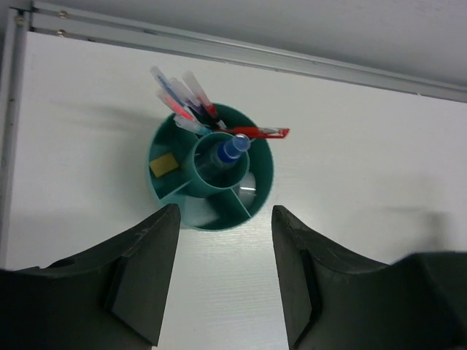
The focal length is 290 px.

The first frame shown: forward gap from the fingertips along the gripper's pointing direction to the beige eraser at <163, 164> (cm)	16
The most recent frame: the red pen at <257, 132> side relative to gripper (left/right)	right
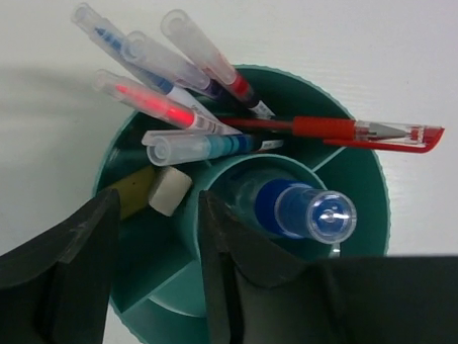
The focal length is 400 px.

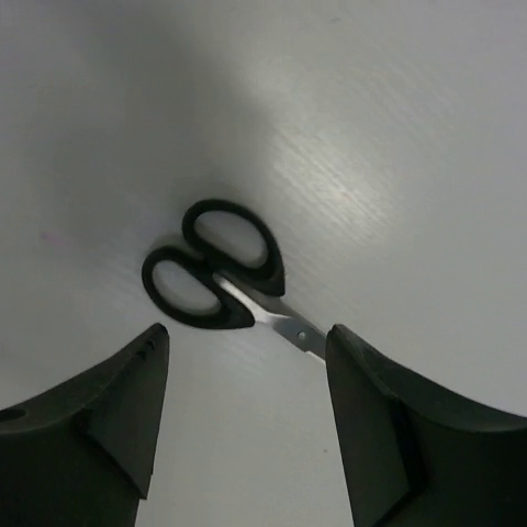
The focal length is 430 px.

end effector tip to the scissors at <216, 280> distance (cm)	6
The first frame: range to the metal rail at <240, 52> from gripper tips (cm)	41
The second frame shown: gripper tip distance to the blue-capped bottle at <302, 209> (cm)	5
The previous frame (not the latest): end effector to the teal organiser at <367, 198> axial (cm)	3
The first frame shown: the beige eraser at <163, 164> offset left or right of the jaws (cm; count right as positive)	-8
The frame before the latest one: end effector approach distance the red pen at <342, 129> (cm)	5
